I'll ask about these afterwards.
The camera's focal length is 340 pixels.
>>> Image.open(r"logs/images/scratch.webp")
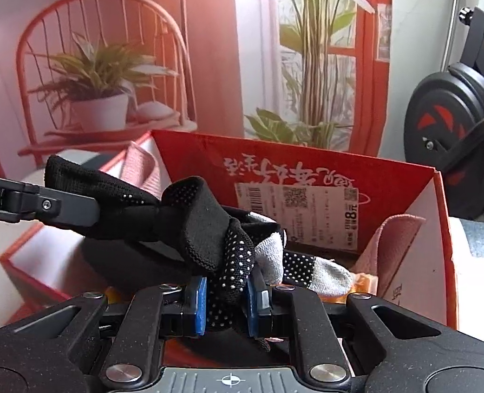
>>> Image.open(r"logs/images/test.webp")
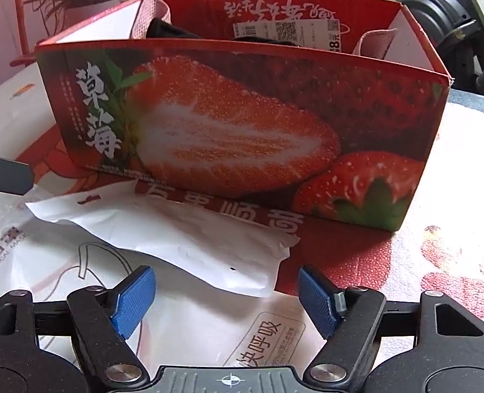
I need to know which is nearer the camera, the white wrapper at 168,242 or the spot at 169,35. the white wrapper at 168,242
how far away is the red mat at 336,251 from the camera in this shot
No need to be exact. ~241 millimetres
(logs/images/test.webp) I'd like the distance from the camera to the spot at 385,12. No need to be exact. ~327 millimetres
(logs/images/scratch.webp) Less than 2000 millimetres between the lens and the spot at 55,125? yep
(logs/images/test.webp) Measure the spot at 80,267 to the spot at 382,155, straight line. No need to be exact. ~222 millimetres
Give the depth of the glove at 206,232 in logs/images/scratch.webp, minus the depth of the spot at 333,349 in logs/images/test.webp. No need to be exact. 82 millimetres
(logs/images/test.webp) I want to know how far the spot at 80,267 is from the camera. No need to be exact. ~230 millimetres
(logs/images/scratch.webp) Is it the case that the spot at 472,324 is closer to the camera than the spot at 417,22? yep
